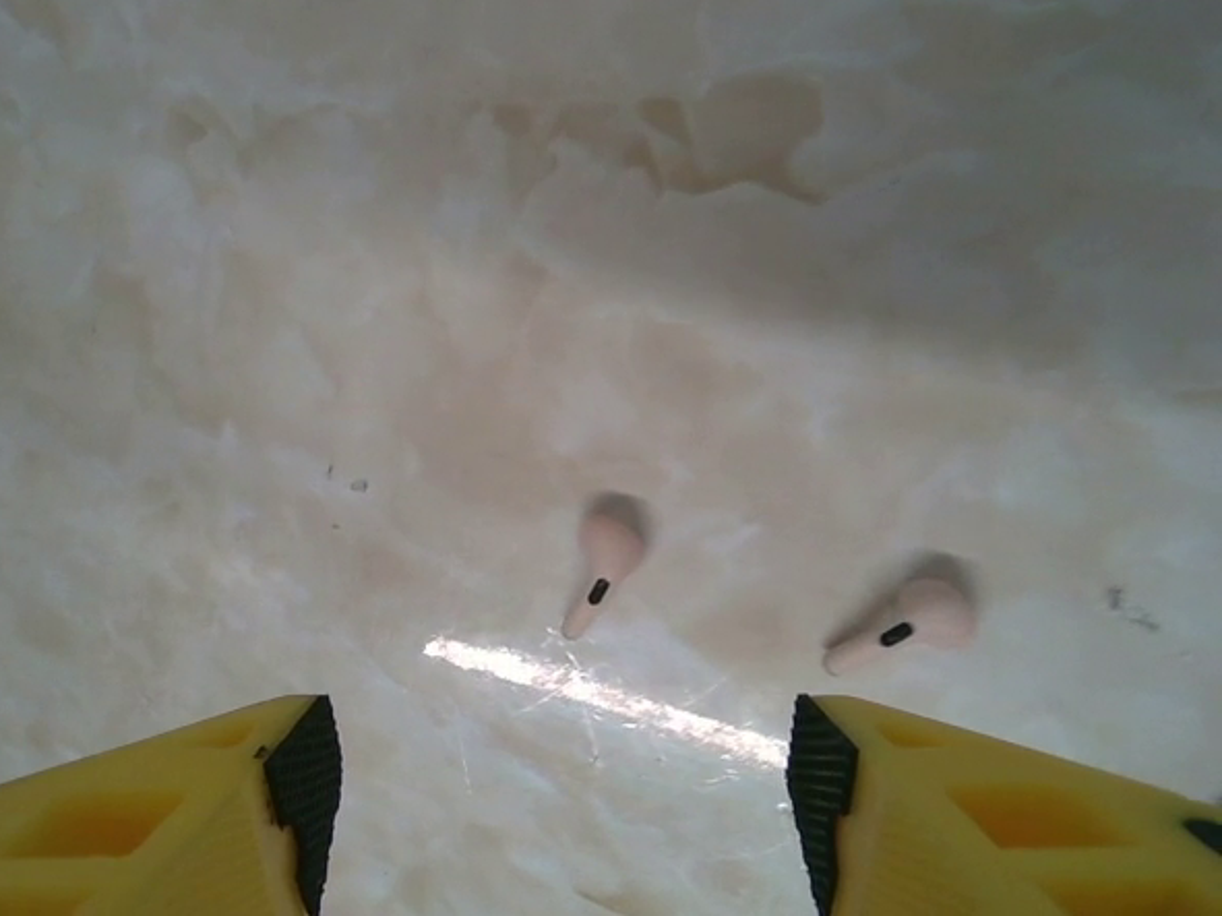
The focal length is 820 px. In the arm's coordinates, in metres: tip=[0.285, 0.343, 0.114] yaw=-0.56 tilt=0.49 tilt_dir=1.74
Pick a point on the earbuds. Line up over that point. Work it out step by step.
Earbuds: pixel (608, 544)
Where the gripper would land: (711, 539)
Error right in the image ≈ -0.024 m
Error up in the image ≈ -0.003 m
Image right, in the arm's axes = (cos(yaw), sin(yaw)) = (cos(-0.56), sin(-0.56)) = (0.847, -0.531)
Image up, in the arm's axes = (-sin(yaw), cos(yaw)) = (0.531, 0.847)
Move = error right · image right + error up · image up = -0.024 · (0.847, -0.531) + (-0.003) · (0.531, 0.847) = (-0.022, 0.010) m
Goal = tip + move = (0.285, 0.343) + (-0.022, 0.010) = (0.263, 0.353) m
Length of the move = √((-0.022)² + 0.010²) = 0.024 m
Lined up already (within 0.02 m)? 0.024 ≥ 0.02, so no
